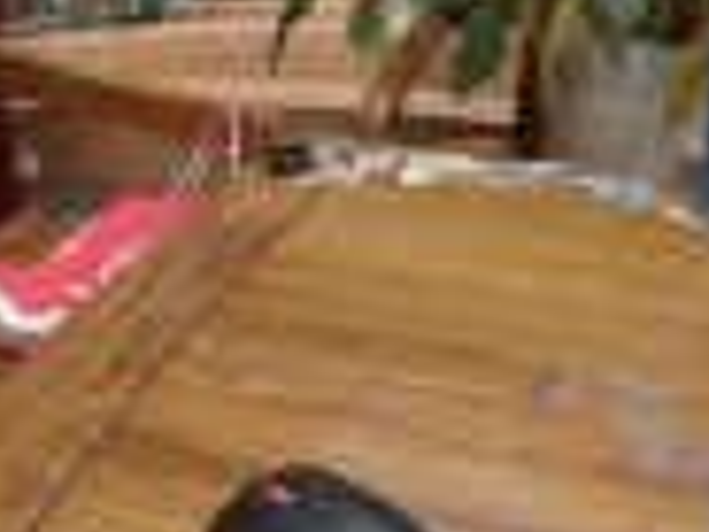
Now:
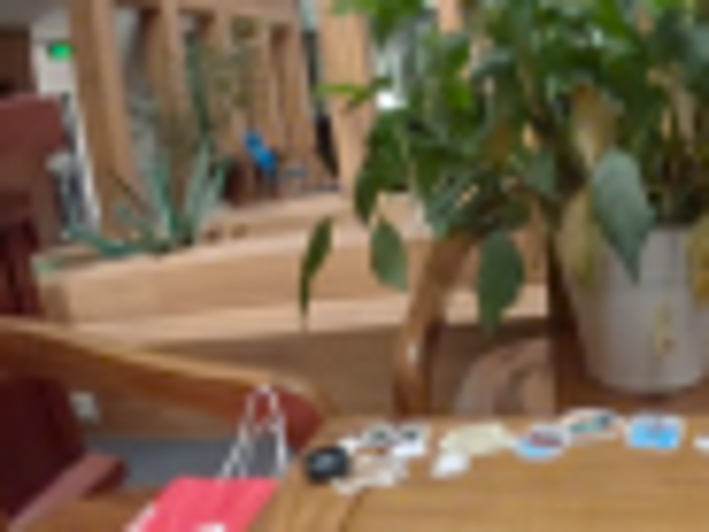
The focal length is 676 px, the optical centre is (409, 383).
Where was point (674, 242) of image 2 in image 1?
[657, 57]
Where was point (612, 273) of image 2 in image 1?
[593, 65]
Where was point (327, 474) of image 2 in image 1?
[289, 168]
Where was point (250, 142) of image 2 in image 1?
out of view
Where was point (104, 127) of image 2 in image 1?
out of view
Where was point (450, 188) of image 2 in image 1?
out of view
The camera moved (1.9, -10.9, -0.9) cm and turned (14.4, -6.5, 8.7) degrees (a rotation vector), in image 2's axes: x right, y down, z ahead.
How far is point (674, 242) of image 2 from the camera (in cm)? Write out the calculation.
In image 1: (657, 57)
Lens distortion: too large to triangulate
Estimated depth ≈ 91.8 cm
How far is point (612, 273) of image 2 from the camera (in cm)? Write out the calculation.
In image 1: (593, 65)
Lens distortion: too large to triangulate
Estimated depth ≈ 95.7 cm
